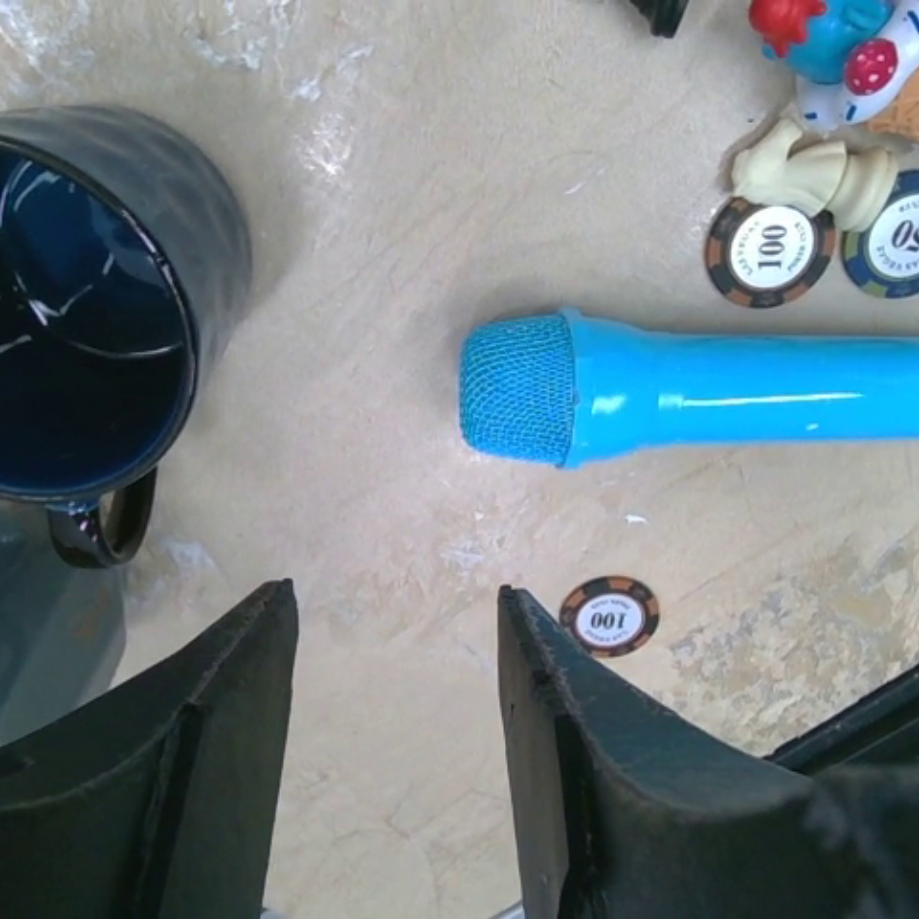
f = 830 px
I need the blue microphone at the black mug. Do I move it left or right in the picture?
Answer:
Left
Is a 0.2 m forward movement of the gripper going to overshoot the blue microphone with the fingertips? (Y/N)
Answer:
Y
